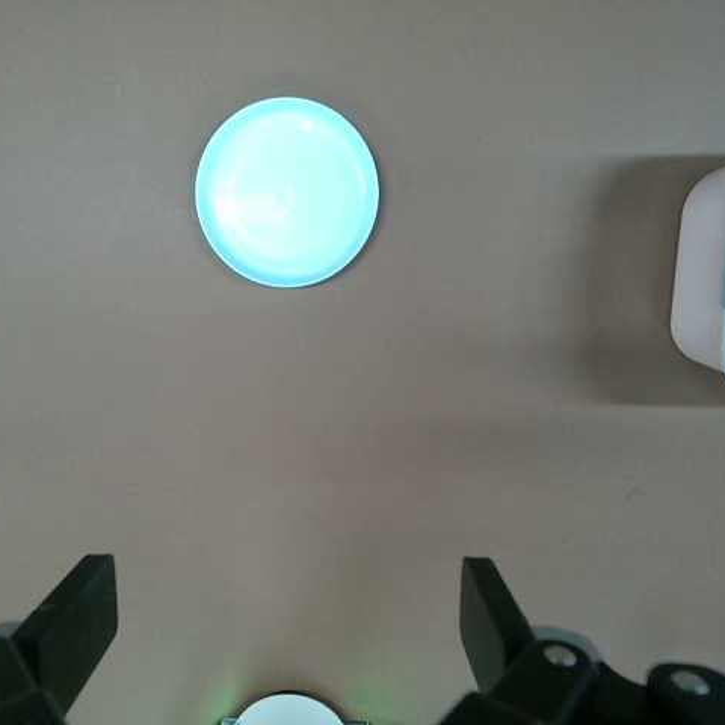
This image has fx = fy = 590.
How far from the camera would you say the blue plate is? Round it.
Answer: The blue plate sits about 60 cm away.
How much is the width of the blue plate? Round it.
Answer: It measures about 19 cm.
